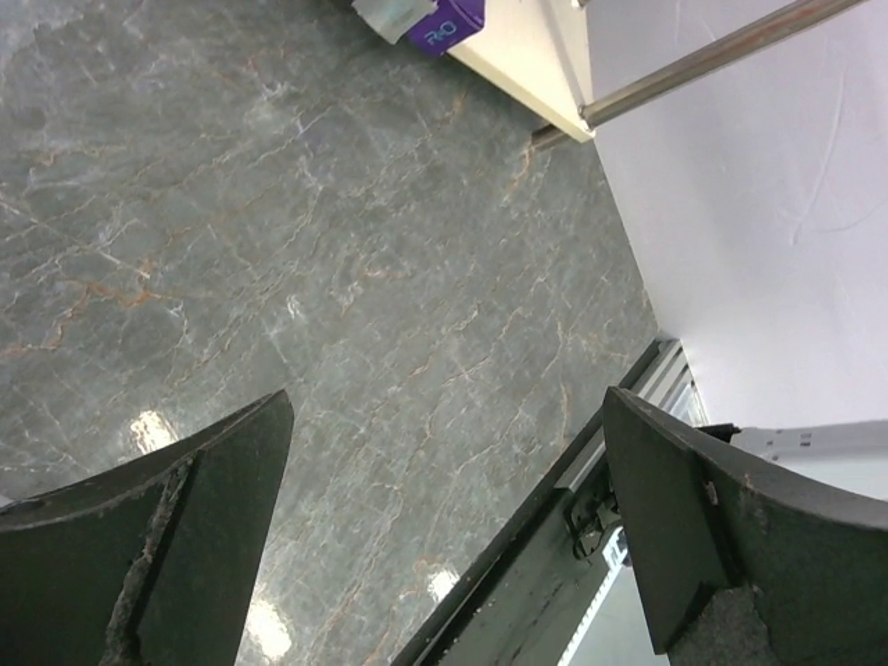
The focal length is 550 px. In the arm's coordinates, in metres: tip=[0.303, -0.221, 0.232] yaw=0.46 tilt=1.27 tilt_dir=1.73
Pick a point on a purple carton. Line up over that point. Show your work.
Purple carton: at (458, 20)
Spot straight below the gripper: (175, 446)
Gap right in the picture ≈ 0.114 m
Gap up in the picture ≈ 0.296 m
Picture right, in the arm's axes = (cos(yaw), sin(yaw)) = (cos(0.46), sin(0.46)) = (0.896, 0.444)
Picture up, in the arm's axes = (-sin(yaw), cos(yaw)) = (-0.444, 0.896)
Move = gap right × picture right + gap up × picture up = 0.114 × (0.896, 0.444) + 0.296 × (-0.444, 0.896) = (-0.029, 0.316) m
New position = tip + move = (0.303, -0.221) + (-0.029, 0.316) = (0.274, 0.095) m
Length of the move = √((-0.029)² + 0.316²) = 0.317 m
Lined up already (within 0.02 m)? 0.317 ≥ 0.02, so no
